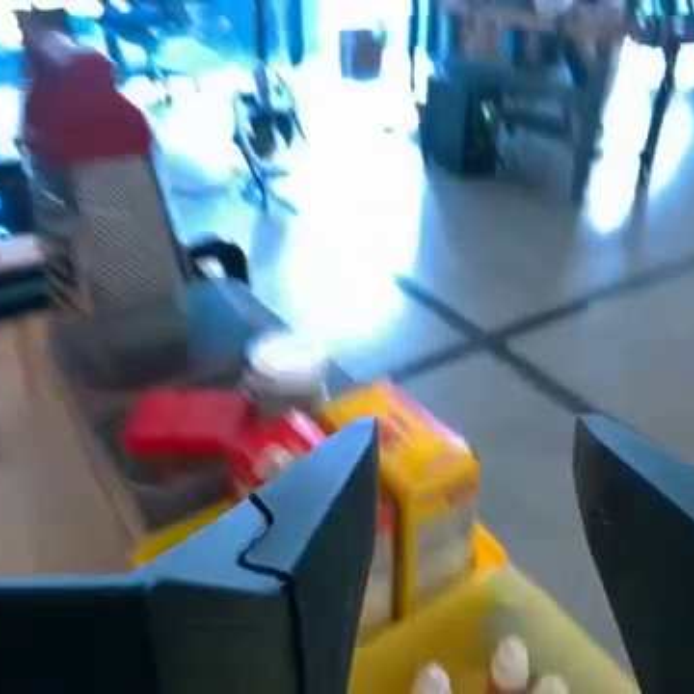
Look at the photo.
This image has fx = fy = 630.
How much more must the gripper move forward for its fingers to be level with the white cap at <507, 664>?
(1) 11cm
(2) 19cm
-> 1
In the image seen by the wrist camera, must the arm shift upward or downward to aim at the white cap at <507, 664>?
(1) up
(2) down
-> 2
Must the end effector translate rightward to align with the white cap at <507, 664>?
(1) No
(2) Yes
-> 2
